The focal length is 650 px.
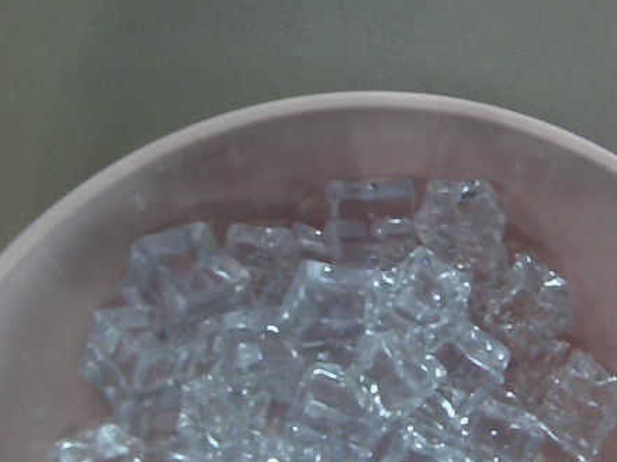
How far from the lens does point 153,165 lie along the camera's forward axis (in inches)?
5.37

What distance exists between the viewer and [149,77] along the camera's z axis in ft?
0.78

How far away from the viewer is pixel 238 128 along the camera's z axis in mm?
134

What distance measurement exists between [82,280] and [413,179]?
0.275ft

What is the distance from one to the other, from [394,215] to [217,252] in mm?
49

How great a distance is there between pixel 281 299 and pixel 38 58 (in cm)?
13.4

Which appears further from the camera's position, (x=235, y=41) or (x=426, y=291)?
(x=235, y=41)

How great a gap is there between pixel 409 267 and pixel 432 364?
0.03m

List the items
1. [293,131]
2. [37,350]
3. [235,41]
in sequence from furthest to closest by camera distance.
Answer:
[235,41] > [37,350] > [293,131]

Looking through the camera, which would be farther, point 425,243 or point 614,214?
point 425,243

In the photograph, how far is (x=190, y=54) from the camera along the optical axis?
23.7 cm

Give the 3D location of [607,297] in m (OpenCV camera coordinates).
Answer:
(0.080, 0.018, 0.169)

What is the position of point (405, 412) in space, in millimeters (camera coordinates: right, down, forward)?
(27, 50, 182)

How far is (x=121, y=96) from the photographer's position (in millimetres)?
237

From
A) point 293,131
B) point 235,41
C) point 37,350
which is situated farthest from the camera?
point 235,41

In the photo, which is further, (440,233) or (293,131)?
(440,233)

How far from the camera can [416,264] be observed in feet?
0.58

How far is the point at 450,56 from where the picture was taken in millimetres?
233

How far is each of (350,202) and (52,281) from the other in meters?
0.07

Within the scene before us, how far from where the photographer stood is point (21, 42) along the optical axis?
0.783 ft

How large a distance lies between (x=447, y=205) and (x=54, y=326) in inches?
4.01

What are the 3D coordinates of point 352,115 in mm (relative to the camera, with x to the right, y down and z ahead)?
(9, -24, 136)

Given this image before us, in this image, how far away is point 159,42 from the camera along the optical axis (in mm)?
237
